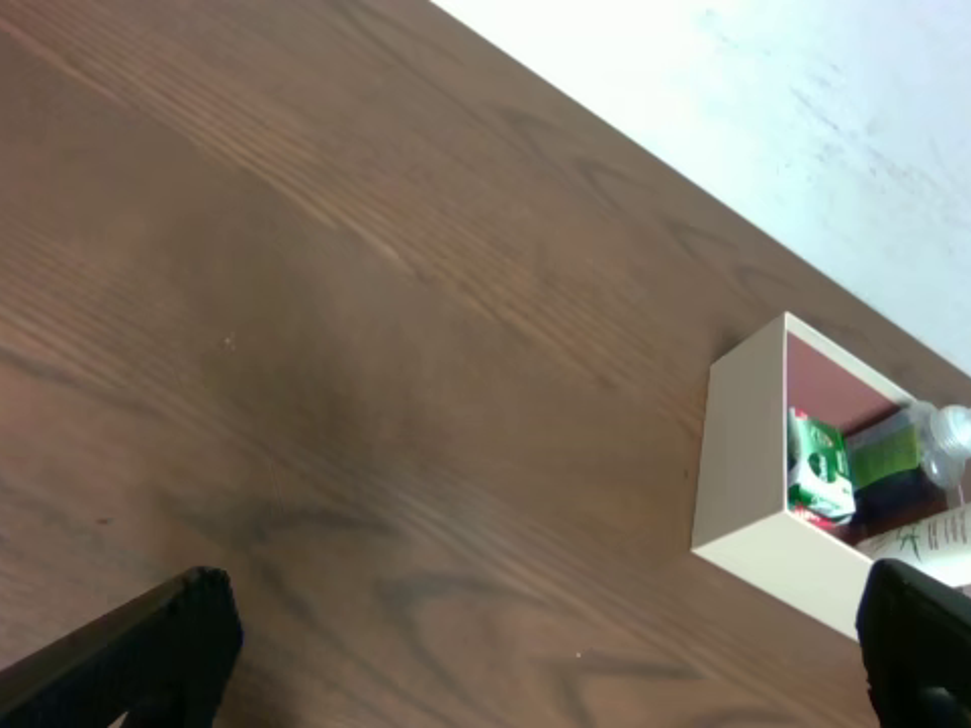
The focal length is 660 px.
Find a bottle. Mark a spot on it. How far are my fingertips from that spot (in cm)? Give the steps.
Where the fingertips would meet: pixel (526, 597), depth ≈ 9.5 cm
Bottle: pixel (913, 451), depth ≈ 51.7 cm
Forward = object depth − fingertip depth = 51.7 − 9.5 = 42.2 cm
Right of the fingertips ≈ 30.2 cm
Down from the fingertips ≈ 3.5 cm
Total distance = √(forward² + right² + down²) = √(42.2² + 30.2² + 3.5²) = 52.0 cm
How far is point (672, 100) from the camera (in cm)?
68.4
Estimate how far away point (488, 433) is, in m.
0.443
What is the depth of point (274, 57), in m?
0.520
